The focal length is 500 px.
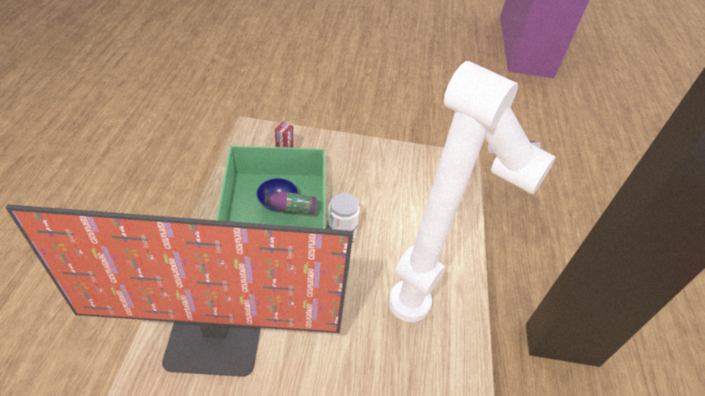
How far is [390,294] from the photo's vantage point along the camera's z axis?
135.0cm

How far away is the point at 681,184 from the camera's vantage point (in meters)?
1.37

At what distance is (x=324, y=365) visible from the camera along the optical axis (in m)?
1.23

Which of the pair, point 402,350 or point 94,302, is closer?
point 94,302

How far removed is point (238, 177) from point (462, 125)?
3.076 feet

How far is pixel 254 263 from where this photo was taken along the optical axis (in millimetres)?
985

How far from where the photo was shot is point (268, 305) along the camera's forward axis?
1.10m

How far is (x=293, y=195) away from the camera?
1471 mm

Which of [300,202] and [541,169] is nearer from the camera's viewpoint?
[541,169]

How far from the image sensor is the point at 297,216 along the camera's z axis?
1.54 metres

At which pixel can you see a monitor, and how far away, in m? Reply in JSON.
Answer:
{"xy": [193, 278], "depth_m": 1.031}

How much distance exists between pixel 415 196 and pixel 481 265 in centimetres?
31.9

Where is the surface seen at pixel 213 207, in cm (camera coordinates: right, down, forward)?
(-43.1, 3.0, 154.4)

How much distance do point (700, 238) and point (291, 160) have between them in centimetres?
128.0

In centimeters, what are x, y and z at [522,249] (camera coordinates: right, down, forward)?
(87.8, 26.6, 256.6)

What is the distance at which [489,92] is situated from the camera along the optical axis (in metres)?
0.83

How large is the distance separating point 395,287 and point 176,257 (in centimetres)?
61.5

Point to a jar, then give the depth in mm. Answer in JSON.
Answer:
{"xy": [343, 213], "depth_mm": 1372}

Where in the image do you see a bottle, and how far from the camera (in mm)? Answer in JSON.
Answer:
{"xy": [292, 203], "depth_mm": 1460}

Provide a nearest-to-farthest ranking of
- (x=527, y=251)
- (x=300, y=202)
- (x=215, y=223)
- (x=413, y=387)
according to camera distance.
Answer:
(x=215, y=223)
(x=413, y=387)
(x=300, y=202)
(x=527, y=251)
